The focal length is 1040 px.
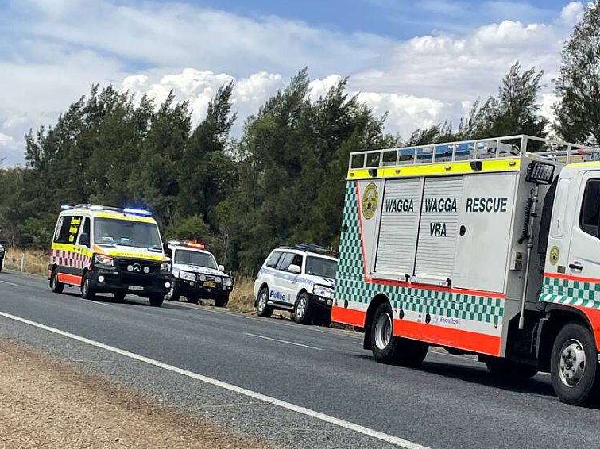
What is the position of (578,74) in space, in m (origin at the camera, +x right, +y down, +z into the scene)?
(10.91, -5.86, 40.81)

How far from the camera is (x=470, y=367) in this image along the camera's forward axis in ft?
53.6

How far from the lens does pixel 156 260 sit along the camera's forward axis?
26857 millimetres

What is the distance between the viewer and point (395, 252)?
14837 mm

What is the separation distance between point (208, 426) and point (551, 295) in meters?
4.82

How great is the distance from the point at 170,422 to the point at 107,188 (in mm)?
71446

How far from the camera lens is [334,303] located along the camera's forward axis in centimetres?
1650

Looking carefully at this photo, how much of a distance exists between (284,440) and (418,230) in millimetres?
6877

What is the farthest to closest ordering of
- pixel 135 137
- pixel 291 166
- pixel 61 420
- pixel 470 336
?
pixel 135 137, pixel 291 166, pixel 470 336, pixel 61 420

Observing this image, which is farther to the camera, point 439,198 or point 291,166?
point 291,166

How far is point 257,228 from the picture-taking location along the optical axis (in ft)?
166

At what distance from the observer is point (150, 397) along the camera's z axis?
9.92m

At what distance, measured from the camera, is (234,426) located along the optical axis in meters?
8.48

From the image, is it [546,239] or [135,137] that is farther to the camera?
[135,137]

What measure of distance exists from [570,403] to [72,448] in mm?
5822

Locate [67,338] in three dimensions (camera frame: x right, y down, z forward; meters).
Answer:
(-3.37, 1.65, 15.12)

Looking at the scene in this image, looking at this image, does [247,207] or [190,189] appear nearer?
[247,207]

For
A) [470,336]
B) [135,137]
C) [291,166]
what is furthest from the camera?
[135,137]

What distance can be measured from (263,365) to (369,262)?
3.18 metres

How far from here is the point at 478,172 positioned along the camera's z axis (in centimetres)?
1311

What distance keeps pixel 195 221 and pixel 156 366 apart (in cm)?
5045

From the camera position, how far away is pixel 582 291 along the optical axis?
36.5 ft

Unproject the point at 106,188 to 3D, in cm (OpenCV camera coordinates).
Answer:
(-1470, -274, 7926)
